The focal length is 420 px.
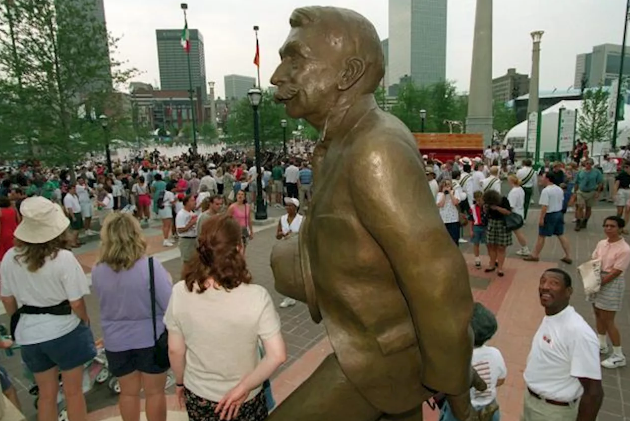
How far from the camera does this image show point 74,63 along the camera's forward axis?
13.8 metres

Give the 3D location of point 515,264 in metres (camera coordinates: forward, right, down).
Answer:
(8.63, 4.13, 1.12)

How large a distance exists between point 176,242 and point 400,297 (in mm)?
10929

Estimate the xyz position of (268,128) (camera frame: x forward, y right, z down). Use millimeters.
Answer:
(39484, -4351, -7689)

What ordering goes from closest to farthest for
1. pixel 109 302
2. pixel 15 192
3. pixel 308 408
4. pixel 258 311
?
pixel 308 408
pixel 258 311
pixel 109 302
pixel 15 192

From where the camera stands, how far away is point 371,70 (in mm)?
1456

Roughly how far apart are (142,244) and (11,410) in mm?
1466

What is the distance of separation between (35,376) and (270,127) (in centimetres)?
3710

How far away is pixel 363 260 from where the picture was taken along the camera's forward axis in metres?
1.27

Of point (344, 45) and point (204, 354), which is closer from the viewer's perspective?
point (344, 45)

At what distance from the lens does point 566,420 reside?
269 cm

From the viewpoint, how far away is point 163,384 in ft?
11.4

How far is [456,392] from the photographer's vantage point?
3.96 feet

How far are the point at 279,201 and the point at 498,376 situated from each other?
49.1 feet

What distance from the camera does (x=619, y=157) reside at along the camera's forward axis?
22.3 m

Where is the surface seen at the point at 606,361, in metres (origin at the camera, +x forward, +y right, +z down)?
(4.71, 3.27, 1.70)

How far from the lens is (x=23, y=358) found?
3.40 meters

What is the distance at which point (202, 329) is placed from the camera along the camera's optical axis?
215cm

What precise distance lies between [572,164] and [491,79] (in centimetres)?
1168

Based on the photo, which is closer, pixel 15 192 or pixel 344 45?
pixel 344 45

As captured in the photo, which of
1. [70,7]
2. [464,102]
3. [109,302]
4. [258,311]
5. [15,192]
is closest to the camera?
[258,311]

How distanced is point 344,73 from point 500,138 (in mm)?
56958

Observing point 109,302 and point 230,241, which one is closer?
point 230,241
